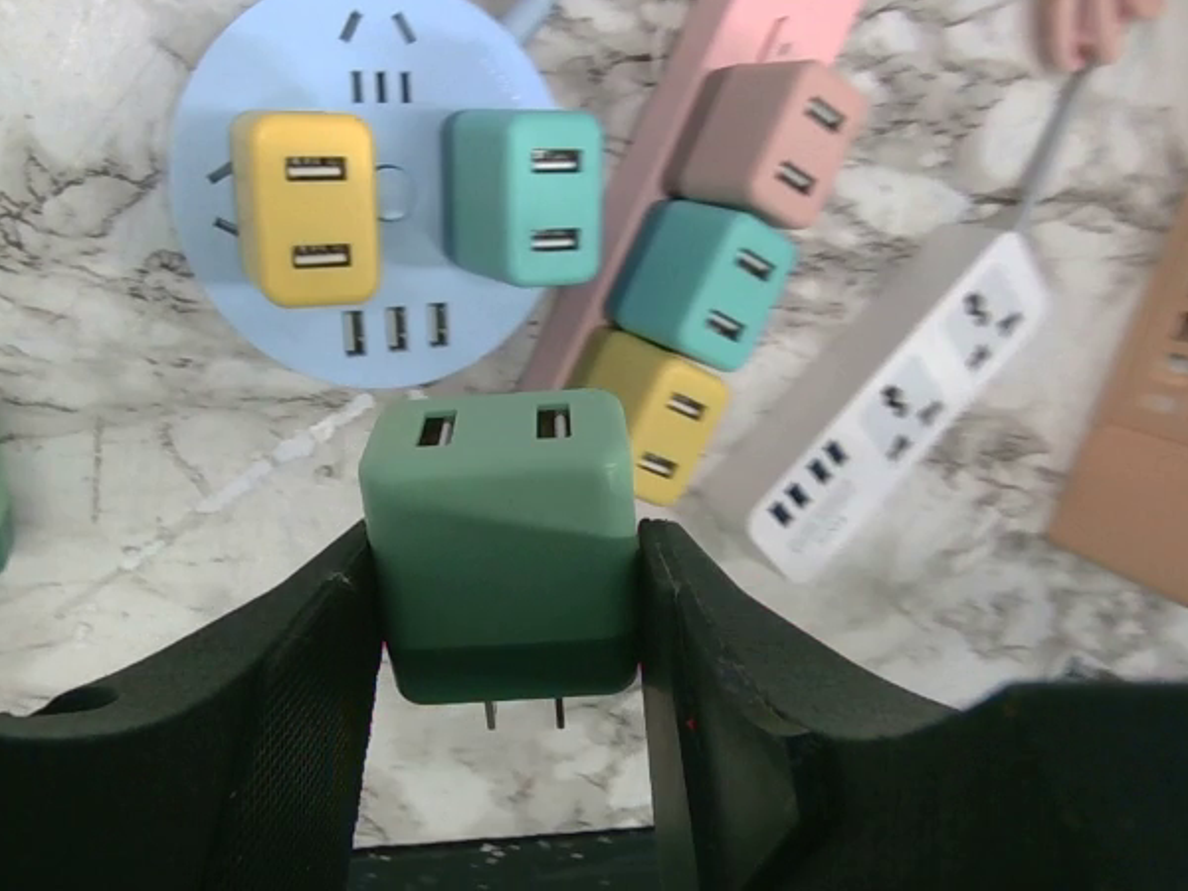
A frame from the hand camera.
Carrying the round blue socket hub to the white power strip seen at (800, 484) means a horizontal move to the right in the frame.
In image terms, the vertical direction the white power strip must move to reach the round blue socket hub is up.
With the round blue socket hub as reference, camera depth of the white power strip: farther.
